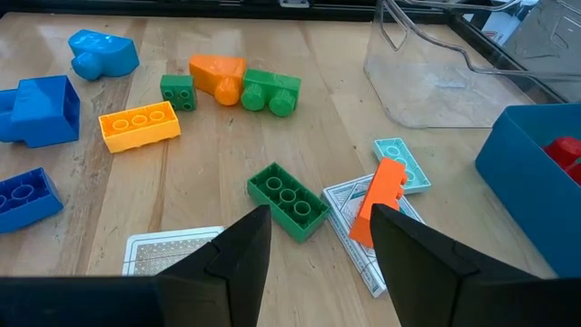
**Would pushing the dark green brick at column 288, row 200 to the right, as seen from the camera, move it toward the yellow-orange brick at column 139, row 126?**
no

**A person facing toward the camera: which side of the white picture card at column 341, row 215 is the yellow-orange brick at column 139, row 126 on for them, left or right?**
right

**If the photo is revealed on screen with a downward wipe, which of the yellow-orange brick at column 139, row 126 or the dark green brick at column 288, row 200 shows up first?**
the yellow-orange brick

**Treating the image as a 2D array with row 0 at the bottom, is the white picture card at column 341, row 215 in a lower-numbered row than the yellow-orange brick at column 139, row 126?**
yes

